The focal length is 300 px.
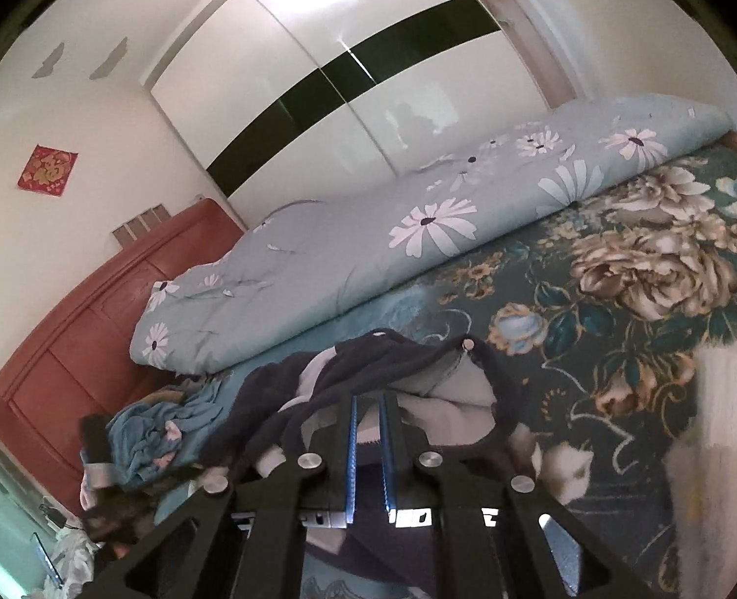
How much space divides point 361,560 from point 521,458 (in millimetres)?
140

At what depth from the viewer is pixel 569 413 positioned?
0.19 metres

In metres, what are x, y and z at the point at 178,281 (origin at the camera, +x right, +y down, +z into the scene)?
(-0.744, -0.083, 1.017)

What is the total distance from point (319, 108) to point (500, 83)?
103.0cm

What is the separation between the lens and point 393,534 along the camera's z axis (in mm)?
154

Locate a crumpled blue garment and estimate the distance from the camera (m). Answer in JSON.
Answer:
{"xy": [154, 438], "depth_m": 0.547}

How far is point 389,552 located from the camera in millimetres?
144

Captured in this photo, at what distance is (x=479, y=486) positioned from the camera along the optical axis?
0.06 meters

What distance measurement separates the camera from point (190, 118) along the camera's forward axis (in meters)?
1.57

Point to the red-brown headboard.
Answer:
(70, 340)

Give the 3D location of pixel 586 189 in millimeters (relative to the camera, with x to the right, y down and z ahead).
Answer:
(365, -194, 385)

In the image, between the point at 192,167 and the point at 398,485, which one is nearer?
the point at 398,485

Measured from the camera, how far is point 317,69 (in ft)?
4.41

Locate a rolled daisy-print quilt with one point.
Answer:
(365, 242)

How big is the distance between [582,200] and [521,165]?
18.7cm

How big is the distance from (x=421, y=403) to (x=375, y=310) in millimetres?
295

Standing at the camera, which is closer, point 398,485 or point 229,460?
point 398,485

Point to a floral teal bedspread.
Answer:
[634, 291]

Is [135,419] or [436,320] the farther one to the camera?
[135,419]

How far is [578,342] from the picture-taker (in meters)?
0.23

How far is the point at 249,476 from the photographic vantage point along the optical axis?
0.704 feet

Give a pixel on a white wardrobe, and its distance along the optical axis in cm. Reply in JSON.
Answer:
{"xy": [345, 85], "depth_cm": 138.8}
